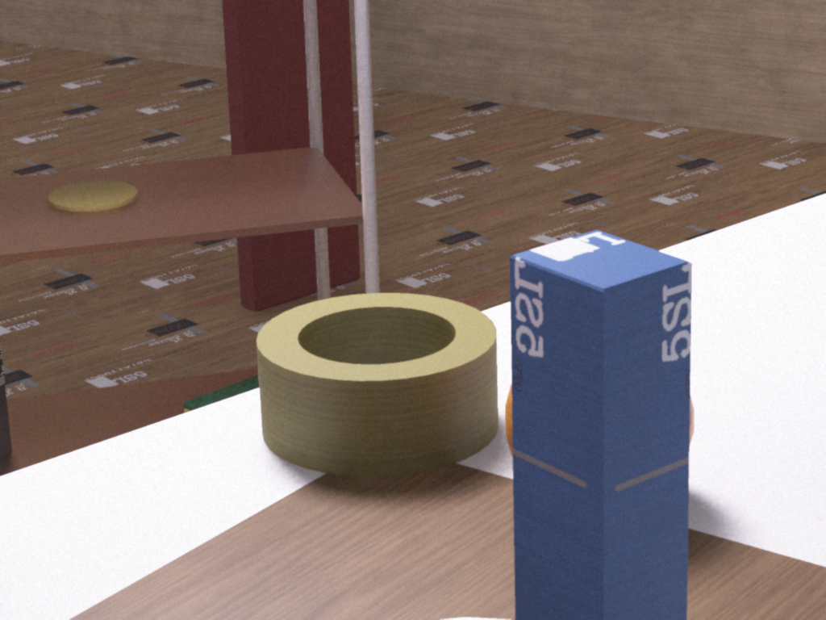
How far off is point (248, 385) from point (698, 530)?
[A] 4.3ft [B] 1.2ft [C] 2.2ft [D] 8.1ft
[A] 4.3ft

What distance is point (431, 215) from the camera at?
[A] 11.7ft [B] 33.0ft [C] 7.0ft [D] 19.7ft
[A] 11.7ft

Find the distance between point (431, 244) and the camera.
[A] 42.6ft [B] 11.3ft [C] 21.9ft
[B] 11.3ft

